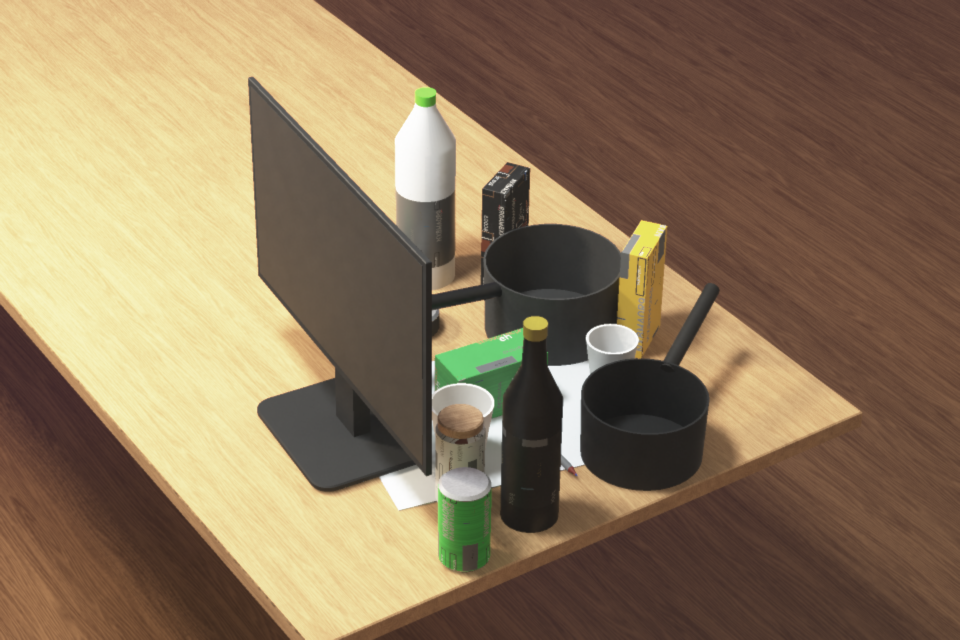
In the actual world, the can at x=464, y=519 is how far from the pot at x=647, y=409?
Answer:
0.42 meters.
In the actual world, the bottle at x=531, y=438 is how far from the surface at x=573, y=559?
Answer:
1.04 meters.
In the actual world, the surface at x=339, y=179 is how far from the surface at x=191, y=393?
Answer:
0.49 meters.
